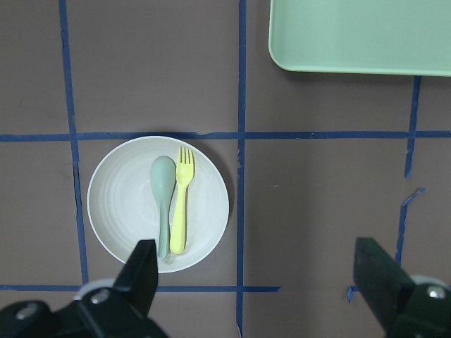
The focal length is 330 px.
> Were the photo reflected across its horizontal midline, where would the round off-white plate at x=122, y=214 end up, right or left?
left
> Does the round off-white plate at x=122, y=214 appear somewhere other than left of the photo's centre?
no
